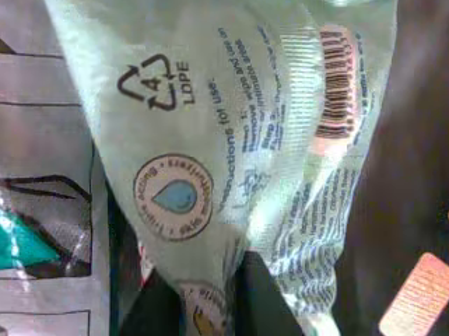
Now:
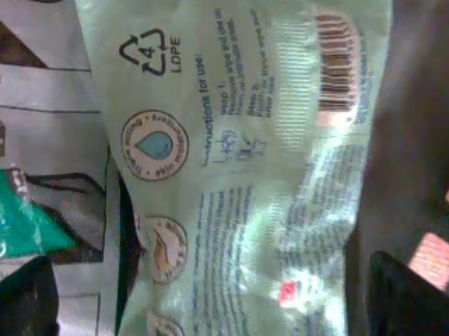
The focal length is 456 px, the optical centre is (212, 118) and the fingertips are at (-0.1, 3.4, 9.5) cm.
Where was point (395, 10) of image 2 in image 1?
[401, 19]
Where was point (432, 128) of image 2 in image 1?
[436, 143]
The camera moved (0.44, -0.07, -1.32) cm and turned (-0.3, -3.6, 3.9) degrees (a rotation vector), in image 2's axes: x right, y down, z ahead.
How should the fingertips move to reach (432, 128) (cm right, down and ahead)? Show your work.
In image 1: (436, 143)
Lens distortion: small
With the camera's turn undone = (436, 143) rotated by (0.3, 3.6, -3.9) degrees = (474, 125)
Parallax in x = 474 − 432 = 42 px
Pixels from centre = 474 − 212 = 262 px
Depth = (focal length × move right − pixels from centre × move ahead) / parallax = (456 × 0.44 − 262 × (-1.32)) / 42 = (200.64 − (-345.84)) / 42 = 546.48 / 42 = 13.0 cm
Right of the camera = (x − centre x) × depth / focal length = (432 − 212) × 13.0 / 456 = 6.3 cm
Down from the camera = (y − centre y) × depth / focal length = (128 − 118) × 13.0 / 456 = 0.3 cm
Offset = (right, down, depth) − fingertips = (6.3, 0.3, 13.0) − (-0.1, 3.4, 9.5) = (6.4, -3.1, 3.5) cm
If I closed now, would that point be between the fingertips? no
